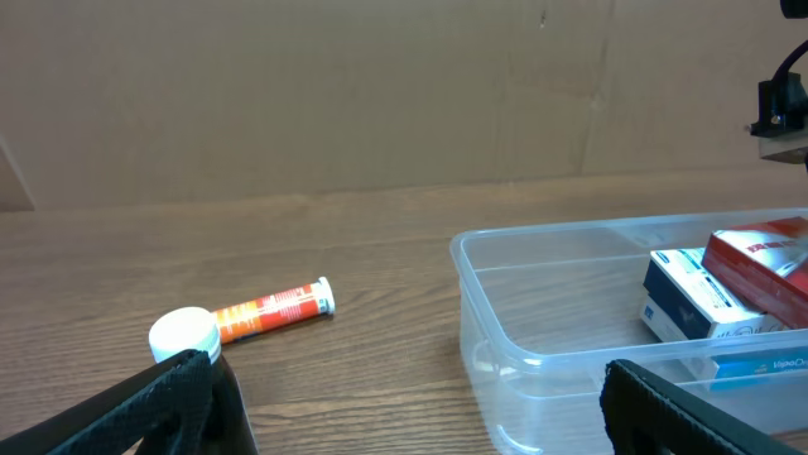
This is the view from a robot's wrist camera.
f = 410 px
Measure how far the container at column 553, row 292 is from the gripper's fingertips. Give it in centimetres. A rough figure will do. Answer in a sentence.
Measured from the fingertips, the container at column 553, row 292 is 28 cm away.

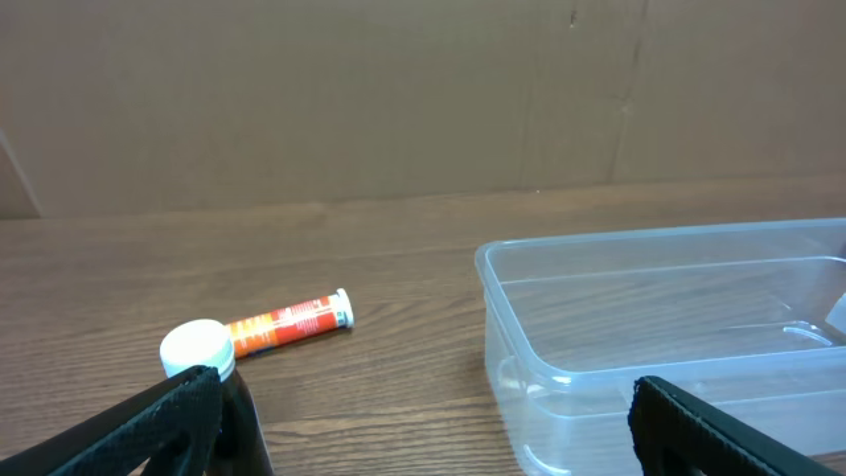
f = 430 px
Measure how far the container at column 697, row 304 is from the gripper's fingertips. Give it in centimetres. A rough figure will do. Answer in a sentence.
Measured from the fingertips, the container at column 697, row 304 is 35 cm away.

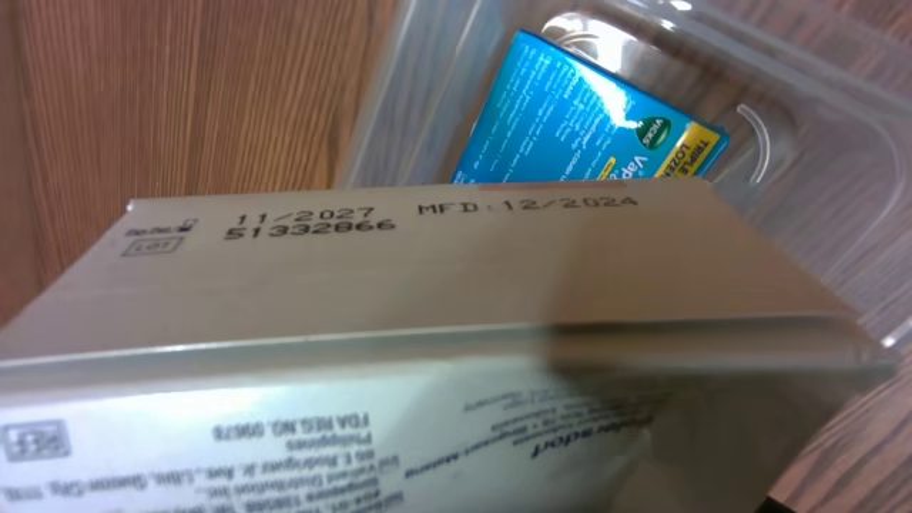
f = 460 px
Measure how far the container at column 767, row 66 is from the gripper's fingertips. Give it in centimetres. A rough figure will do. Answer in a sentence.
Measured from the fingertips, the container at column 767, row 66 is 17 cm away.

